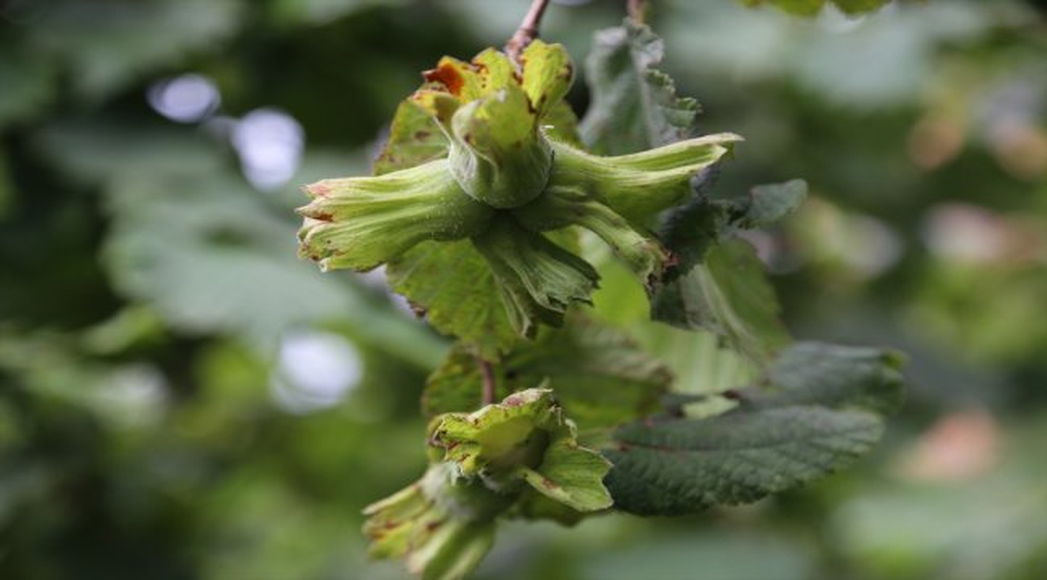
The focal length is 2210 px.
Range to the bright green husk seen at (385, 216), in cm? Answer: 42.3 cm.
What distance is the leaf underside seen at (759, 434) from the camera at, in cm? Answer: 46.9 cm.
Is the surface at (493, 157) further away from the camera than the surface at (609, 352)? Answer: No.
